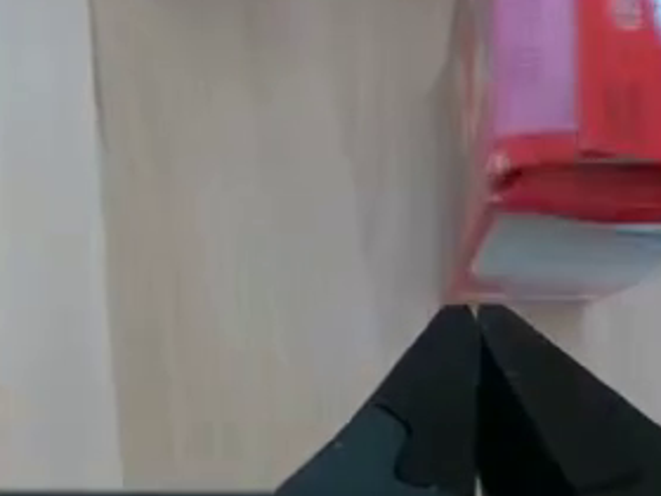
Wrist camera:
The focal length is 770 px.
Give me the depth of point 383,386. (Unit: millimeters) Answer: 80 millimeters
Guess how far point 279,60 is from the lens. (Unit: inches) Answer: 9.1 inches
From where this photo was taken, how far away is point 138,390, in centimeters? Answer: 26.0 centimeters
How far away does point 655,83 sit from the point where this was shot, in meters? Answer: 0.095 meters
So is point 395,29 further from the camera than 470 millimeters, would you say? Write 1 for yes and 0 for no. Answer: 0
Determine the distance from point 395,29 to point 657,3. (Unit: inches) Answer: 5.6 inches
